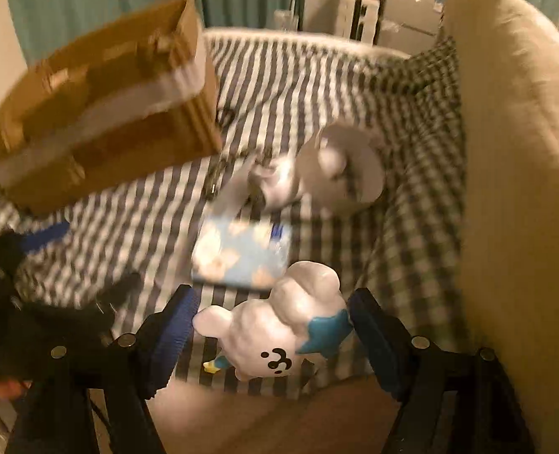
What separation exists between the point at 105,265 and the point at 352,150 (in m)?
0.27

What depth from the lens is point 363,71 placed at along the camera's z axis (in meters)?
0.34

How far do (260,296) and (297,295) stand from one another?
0.10m

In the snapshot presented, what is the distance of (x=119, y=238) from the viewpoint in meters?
0.22

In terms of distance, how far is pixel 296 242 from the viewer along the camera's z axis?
22.0 centimetres

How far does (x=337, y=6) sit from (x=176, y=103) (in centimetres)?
161.1

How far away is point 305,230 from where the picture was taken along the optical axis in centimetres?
22.5

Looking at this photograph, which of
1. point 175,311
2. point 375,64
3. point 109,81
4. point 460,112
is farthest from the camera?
point 375,64

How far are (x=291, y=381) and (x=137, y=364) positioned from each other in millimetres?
126

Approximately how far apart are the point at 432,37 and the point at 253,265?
188.4 cm

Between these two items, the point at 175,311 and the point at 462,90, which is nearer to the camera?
the point at 175,311

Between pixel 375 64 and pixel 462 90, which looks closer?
pixel 462 90

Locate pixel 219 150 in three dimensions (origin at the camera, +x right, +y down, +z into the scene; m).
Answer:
(-0.065, -0.083, 0.265)

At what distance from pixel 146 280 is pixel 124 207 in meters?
0.09

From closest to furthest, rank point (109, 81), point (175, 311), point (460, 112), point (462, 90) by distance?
point (175, 311), point (109, 81), point (462, 90), point (460, 112)

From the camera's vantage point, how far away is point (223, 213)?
233 millimetres

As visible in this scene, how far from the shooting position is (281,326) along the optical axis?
105 millimetres

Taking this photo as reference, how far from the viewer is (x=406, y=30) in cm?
112.1

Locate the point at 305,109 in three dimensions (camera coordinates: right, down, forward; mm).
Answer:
(35, -154, 312)

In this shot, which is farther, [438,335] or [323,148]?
[323,148]

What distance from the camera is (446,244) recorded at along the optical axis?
0.466 ft

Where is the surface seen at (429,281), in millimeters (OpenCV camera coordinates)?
(89, 33, 132)

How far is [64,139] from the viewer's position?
0.527ft
